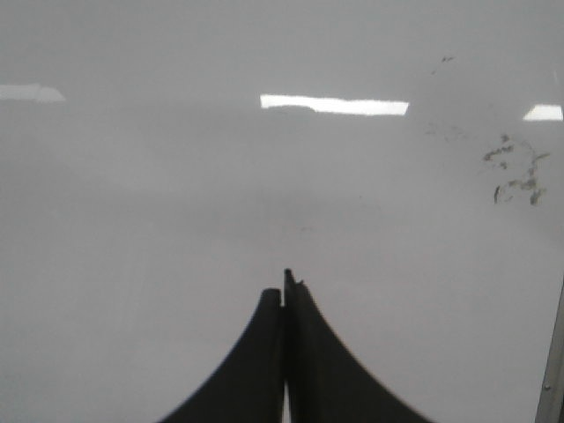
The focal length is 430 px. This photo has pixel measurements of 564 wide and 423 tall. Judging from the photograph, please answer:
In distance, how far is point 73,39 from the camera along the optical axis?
343 millimetres

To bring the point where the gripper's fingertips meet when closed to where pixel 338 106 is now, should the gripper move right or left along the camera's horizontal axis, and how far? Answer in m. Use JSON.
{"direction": "right", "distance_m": 0.045}

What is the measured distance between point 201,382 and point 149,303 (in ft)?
0.294

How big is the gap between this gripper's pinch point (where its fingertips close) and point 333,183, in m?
0.254

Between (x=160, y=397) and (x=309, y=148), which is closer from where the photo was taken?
(x=309, y=148)

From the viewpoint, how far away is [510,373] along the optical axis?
39.2 centimetres

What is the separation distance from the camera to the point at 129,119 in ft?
1.168

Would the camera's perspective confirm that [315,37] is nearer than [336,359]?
No

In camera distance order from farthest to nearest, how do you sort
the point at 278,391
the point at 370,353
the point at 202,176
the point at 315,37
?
the point at 370,353 > the point at 202,176 > the point at 315,37 > the point at 278,391

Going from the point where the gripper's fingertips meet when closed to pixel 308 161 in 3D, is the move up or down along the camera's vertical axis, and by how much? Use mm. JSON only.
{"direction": "up", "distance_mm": 65}

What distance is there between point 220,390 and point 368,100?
309 millimetres

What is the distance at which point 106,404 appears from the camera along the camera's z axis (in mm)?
416

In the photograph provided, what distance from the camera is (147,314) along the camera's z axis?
394mm

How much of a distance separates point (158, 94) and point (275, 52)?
0.100m

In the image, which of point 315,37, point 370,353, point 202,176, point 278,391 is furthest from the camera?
point 370,353

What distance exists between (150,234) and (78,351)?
0.440 feet

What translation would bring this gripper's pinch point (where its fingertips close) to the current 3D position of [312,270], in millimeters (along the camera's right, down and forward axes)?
(26, 28, 262)

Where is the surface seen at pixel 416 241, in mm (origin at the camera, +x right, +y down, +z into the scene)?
(116, 34, 370)

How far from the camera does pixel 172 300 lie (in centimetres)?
39.0

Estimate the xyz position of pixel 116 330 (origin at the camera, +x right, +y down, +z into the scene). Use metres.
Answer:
(-0.148, 0.118, 0.399)

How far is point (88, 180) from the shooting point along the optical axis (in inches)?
14.52

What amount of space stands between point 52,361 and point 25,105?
0.765ft

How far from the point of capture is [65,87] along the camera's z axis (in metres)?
0.352

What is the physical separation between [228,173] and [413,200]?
156 millimetres

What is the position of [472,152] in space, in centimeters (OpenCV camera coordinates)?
(15.6, -3.9, 35.2)

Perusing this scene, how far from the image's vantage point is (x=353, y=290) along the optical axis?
0.382 m

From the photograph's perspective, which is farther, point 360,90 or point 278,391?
point 360,90
